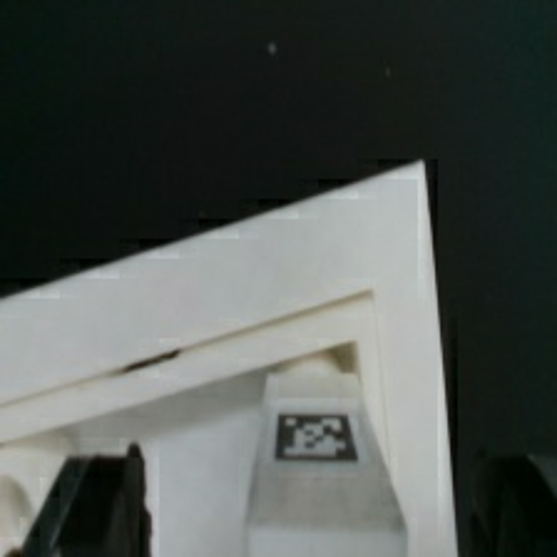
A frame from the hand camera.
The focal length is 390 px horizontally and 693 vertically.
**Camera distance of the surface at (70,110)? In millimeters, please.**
160

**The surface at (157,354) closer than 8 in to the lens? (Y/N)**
Y

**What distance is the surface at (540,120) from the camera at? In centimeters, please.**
15.4

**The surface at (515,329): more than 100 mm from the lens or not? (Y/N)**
Y

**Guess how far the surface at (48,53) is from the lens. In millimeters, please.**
159

